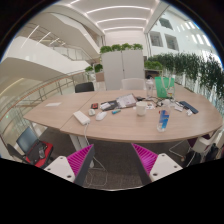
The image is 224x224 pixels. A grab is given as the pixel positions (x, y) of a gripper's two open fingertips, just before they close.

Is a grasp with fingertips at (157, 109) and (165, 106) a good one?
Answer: No

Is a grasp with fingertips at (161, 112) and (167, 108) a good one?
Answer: Yes

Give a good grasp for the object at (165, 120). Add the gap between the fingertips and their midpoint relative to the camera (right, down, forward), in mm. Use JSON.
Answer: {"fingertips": [[160, 107], [172, 111]], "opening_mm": 87, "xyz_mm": [325, -12, 455]}

